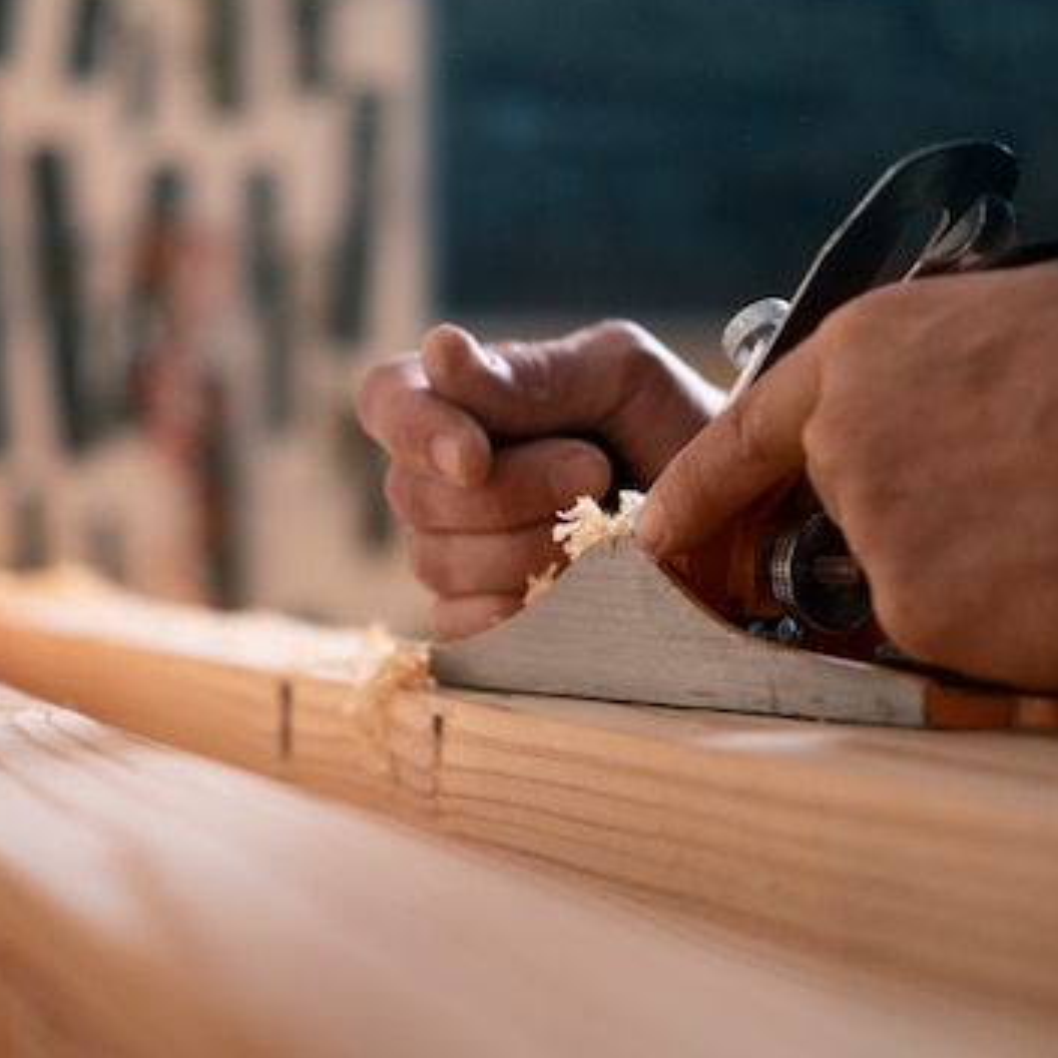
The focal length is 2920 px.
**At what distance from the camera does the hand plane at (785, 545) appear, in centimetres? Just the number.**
64.0

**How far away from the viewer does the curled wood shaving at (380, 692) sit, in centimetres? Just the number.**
67.7

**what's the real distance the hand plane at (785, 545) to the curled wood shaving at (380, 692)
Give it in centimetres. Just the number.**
10.2

